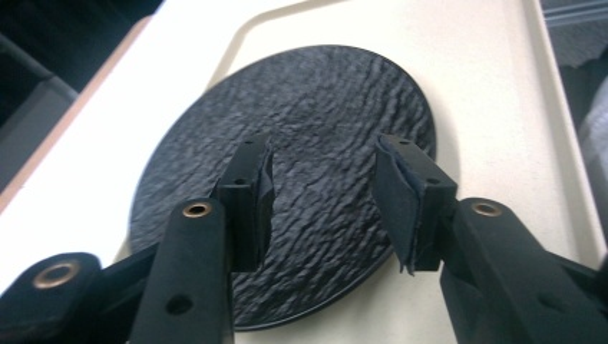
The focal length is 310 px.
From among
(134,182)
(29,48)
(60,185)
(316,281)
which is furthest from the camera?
(29,48)

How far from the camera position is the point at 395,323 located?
0.14 meters

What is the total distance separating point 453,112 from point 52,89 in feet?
5.92

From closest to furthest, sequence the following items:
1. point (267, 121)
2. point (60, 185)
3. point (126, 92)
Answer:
point (267, 121) < point (60, 185) < point (126, 92)

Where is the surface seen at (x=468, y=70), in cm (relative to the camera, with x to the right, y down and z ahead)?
(11.1, -6.9, 21.0)

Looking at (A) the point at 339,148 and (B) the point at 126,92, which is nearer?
(A) the point at 339,148

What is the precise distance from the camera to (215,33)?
416mm

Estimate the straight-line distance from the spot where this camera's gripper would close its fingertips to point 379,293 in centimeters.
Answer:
8.5

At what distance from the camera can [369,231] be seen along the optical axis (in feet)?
0.51

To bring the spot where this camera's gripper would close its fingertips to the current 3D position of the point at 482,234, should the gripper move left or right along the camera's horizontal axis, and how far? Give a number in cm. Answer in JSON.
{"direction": "right", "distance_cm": 3.3}

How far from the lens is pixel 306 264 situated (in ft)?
0.52

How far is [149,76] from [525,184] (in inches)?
17.19

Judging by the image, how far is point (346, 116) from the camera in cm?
20.6

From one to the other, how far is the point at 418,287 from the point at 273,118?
5.95 inches

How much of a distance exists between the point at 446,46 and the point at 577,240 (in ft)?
0.52

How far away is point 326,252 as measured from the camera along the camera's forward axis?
6.20 inches

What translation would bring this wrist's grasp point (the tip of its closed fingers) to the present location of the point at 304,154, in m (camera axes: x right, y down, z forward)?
(-0.004, -0.007, 0.097)

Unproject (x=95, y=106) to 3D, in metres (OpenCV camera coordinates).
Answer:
(-0.291, -0.091, 0.430)

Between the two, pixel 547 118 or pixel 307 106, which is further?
pixel 307 106

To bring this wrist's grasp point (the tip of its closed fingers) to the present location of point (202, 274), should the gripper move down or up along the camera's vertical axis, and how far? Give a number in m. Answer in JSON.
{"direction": "down", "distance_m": 0.024}

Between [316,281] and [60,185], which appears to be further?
[60,185]

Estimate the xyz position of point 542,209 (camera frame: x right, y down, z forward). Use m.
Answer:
(0.112, 0.018, 0.145)

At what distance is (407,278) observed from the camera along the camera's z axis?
0.497 feet

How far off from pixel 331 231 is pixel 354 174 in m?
0.04

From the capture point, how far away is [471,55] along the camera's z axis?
21.7 cm

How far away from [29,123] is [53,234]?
1.58 meters

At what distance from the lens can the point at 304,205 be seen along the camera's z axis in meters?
0.18
